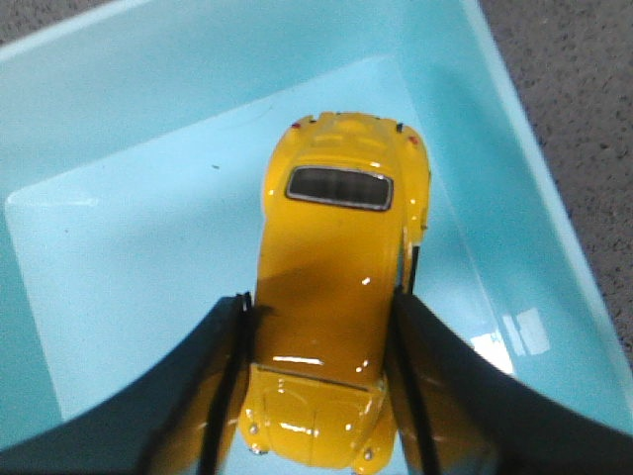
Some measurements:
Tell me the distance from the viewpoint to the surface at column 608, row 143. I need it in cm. Estimated at 22.8 cm.
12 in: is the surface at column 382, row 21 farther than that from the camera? no
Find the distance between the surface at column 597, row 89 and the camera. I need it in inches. 9.0 in, roughly.
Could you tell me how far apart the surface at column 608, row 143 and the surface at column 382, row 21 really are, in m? Roughly 0.120 m.
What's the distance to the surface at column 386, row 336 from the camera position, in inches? The depth is 4.6 in.
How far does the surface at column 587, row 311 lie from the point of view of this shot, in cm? I'd say 13.3 cm.
